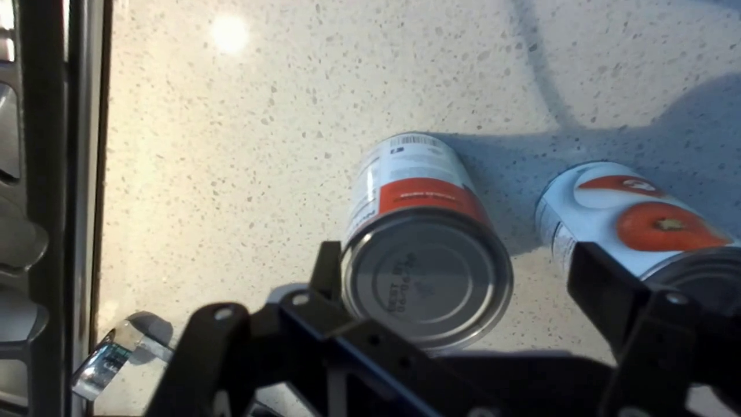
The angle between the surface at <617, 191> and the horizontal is 90°.
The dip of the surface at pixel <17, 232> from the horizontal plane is 2°.
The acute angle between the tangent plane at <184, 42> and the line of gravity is 90°.
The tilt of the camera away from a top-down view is 25°.
